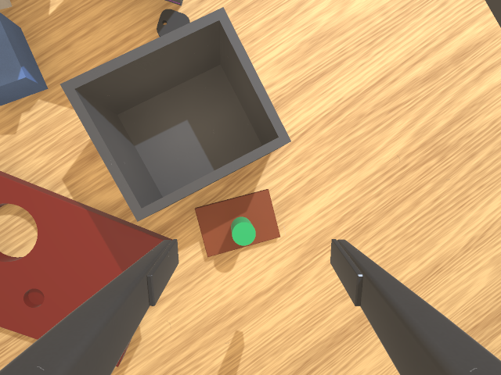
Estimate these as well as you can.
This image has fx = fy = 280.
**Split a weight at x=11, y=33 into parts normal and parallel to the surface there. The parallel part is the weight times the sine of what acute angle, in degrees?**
approximately 90 degrees

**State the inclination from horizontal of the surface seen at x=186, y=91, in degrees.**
approximately 0 degrees

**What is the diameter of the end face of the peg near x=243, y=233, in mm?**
approximately 18 millimeters

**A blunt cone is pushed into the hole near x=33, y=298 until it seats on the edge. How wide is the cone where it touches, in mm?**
approximately 16 millimeters

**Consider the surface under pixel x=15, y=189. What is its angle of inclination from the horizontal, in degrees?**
approximately 0 degrees

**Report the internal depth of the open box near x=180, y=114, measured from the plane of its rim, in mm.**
approximately 67 millimeters

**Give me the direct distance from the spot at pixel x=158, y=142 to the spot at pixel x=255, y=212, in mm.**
approximately 102 millimeters

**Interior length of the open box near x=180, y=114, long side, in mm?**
approximately 97 millimeters

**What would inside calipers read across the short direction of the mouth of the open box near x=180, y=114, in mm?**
approximately 81 millimeters

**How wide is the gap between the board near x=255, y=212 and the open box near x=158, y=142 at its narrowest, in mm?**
approximately 12 millimeters

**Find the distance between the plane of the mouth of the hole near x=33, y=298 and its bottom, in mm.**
approximately 6 millimeters

